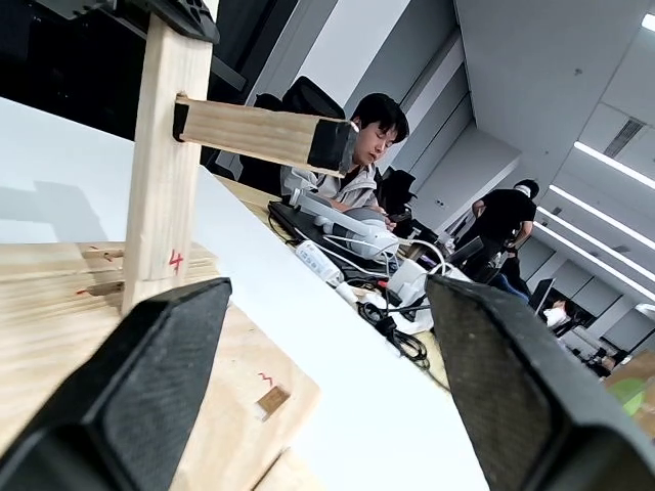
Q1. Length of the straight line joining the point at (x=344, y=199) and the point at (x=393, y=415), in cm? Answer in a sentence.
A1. A straight line from the point at (x=344, y=199) to the point at (x=393, y=415) would be 103.1 cm long.

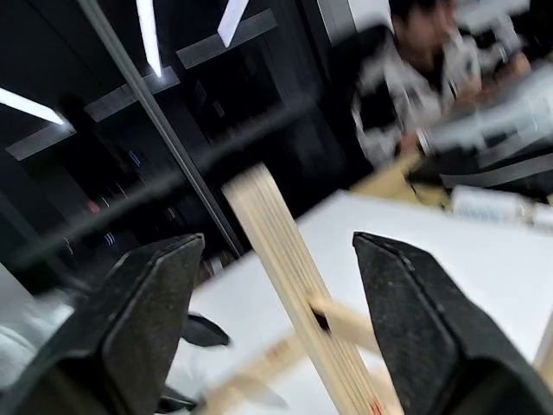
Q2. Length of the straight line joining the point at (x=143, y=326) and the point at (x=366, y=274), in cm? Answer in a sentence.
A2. A straight line from the point at (x=143, y=326) to the point at (x=366, y=274) would be 6.8 cm long.

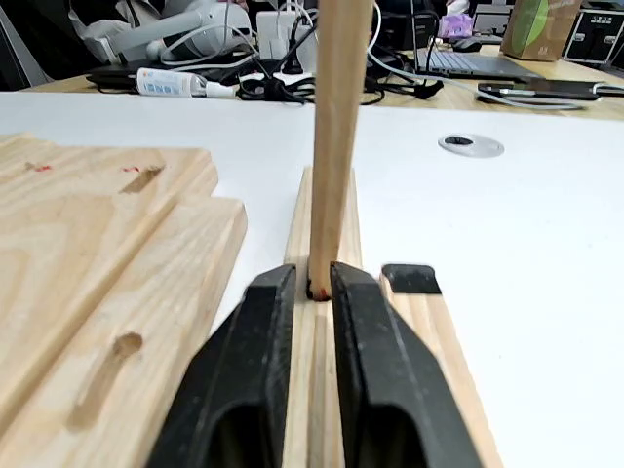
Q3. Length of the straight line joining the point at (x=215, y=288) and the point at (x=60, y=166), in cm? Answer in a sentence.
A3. A straight line from the point at (x=215, y=288) to the point at (x=60, y=166) would be 15.5 cm long.

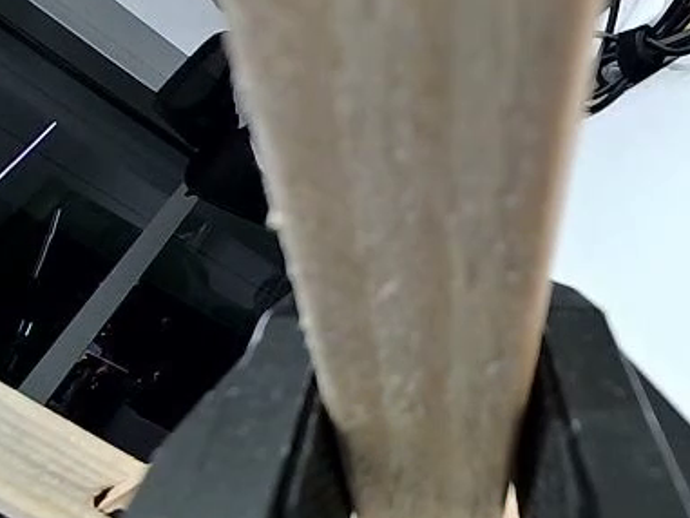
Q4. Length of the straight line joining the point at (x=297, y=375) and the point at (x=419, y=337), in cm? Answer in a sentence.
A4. A straight line from the point at (x=297, y=375) to the point at (x=419, y=337) would be 1.6 cm long.

